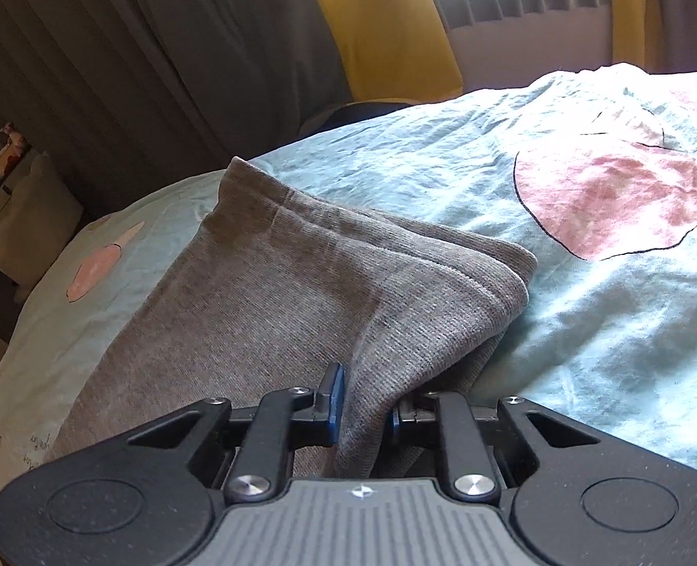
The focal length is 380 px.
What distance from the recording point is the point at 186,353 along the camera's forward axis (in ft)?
0.720

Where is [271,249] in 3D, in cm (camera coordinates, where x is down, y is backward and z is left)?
(-2.1, -23.3, 4.7)

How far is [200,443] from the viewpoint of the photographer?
6.9 centimetres

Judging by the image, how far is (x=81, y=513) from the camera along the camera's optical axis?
4.2 centimetres

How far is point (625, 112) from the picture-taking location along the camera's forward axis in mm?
181

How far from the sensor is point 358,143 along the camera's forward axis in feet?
1.006

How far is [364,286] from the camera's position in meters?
0.159

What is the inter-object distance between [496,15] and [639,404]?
991mm

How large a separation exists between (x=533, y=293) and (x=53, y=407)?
0.412 m

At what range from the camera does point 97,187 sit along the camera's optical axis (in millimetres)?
1338

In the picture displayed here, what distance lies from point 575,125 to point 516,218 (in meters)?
0.098

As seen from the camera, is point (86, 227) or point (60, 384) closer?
point (60, 384)

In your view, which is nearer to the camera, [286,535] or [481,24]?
[286,535]

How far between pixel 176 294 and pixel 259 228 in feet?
0.253

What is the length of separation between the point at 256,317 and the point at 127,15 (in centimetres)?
107.5

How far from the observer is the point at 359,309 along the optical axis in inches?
6.11

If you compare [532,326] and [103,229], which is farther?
[103,229]

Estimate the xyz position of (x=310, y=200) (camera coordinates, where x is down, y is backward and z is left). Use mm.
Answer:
(-50, -231, 23)

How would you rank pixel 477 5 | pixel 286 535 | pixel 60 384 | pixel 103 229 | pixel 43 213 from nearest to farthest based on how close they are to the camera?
pixel 286 535 < pixel 60 384 < pixel 103 229 < pixel 477 5 < pixel 43 213

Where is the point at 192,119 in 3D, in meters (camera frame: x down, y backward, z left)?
(-0.482, -0.998, 0.465)

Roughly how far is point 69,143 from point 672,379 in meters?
1.736

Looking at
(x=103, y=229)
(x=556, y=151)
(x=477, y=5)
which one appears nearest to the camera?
(x=556, y=151)

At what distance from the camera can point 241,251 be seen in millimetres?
246
